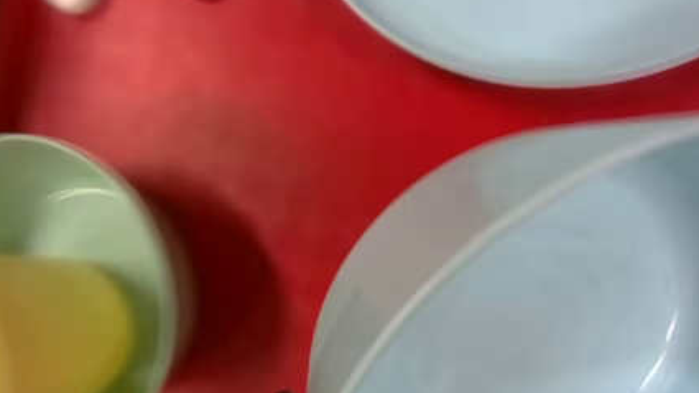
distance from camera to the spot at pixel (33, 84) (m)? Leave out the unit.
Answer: 0.223
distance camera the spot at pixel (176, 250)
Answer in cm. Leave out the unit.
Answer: 19.9
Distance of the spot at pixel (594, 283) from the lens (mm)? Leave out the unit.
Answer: 125
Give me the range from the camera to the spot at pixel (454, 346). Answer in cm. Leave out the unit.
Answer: 12.2
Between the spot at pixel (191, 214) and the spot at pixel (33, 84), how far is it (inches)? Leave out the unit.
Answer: 3.7
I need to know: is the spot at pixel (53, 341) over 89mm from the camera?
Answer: yes
